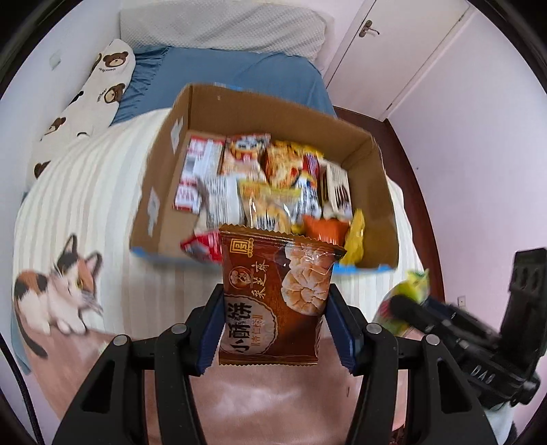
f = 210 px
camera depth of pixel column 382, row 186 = 31 cm.
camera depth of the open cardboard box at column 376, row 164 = 33 cm.
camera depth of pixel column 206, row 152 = 31 cm.
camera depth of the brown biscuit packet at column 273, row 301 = 11 cm.
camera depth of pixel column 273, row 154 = 33 cm.
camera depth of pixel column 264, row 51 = 109 cm.
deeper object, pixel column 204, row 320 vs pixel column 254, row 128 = Pixel column 254, row 128.
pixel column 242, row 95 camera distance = 26 cm.
